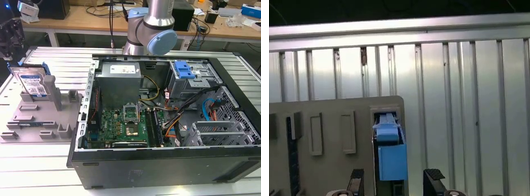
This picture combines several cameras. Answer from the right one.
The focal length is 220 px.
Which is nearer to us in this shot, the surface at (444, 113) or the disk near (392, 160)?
the disk near (392, 160)
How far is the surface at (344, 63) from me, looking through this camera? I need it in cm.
around 31.6 centimeters
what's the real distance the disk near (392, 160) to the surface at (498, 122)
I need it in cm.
around 22.6 centimeters
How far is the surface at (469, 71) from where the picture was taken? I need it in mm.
around 332 millimeters
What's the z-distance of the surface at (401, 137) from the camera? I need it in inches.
around 7.0 inches
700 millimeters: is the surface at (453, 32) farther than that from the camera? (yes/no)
no
